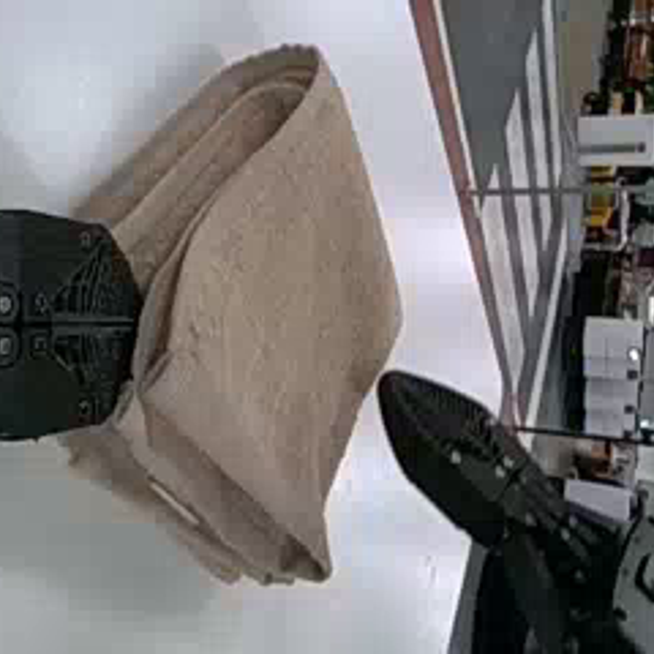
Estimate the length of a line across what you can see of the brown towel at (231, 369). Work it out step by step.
Actual size ≈ 22.0 cm
Endpoints: (215, 572), (258, 59)
Size in the image = √((258 − 215)² + (572 − 59)²) = 515 px
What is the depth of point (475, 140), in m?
3.555
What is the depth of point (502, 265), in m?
4.412
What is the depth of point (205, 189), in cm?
22.4
